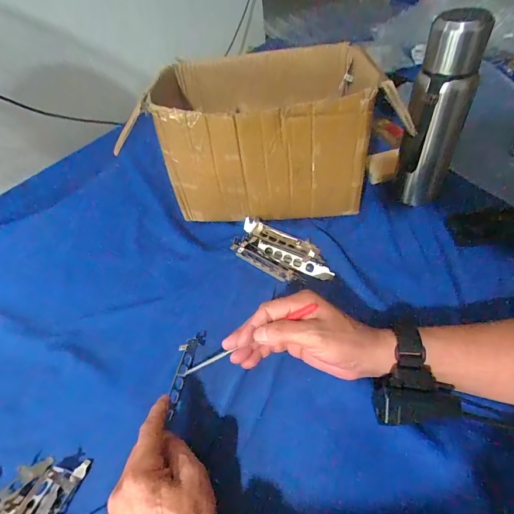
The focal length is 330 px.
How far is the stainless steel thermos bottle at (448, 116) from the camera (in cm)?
44.0
